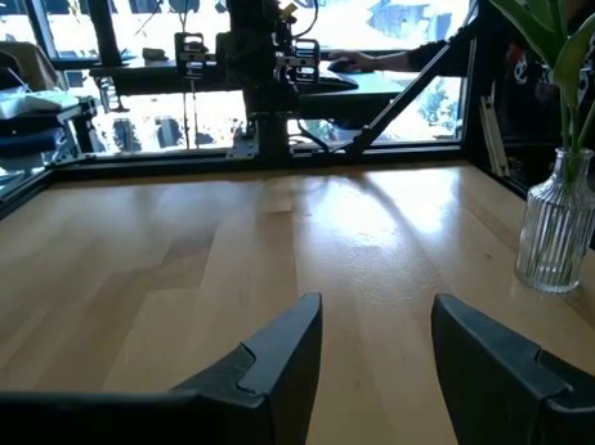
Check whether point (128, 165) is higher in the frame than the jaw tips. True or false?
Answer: True
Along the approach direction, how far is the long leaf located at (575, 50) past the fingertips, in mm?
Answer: 176 millimeters
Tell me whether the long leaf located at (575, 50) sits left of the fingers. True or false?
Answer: False
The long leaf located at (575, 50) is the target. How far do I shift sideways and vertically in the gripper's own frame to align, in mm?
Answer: 129 millimeters to the right, then 75 millimeters up
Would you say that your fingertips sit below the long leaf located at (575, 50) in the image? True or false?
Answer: True
